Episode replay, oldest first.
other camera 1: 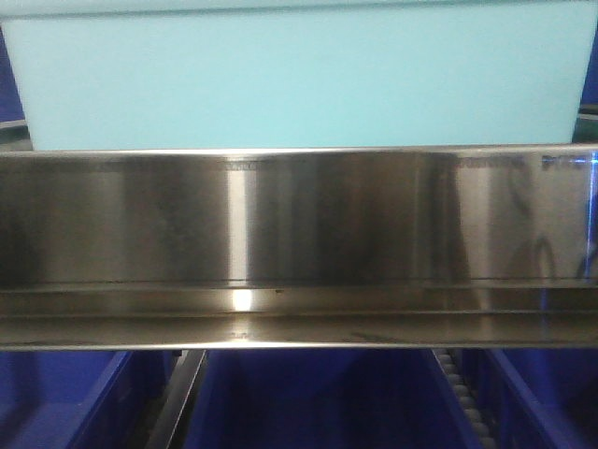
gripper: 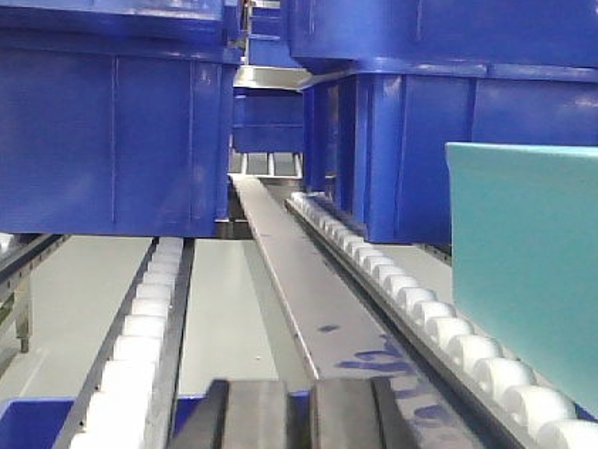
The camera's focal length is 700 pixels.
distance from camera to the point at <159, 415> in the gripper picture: 31.6 centimetres
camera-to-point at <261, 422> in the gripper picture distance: 9.7 centimetres
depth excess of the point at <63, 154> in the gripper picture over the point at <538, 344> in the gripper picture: 29.2 centimetres
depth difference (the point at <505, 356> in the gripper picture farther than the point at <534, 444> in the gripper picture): 6.2 centimetres
